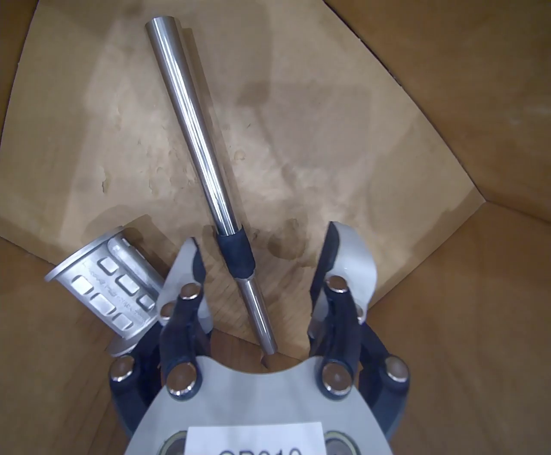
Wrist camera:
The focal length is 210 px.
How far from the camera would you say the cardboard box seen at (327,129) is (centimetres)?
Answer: 12.7 centimetres
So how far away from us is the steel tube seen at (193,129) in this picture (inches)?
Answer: 3.7 inches
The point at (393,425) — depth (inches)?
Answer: 2.4 inches
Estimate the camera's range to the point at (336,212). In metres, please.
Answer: 0.153 metres
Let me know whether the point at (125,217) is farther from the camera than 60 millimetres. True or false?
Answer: true
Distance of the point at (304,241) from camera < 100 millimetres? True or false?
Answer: false
